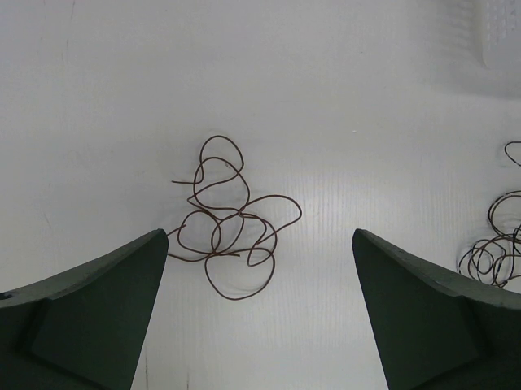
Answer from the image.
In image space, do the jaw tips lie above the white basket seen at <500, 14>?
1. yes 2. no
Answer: 2. no
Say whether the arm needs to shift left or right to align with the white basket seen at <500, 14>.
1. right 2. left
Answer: 1. right
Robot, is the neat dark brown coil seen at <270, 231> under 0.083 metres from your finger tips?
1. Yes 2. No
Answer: 2. No
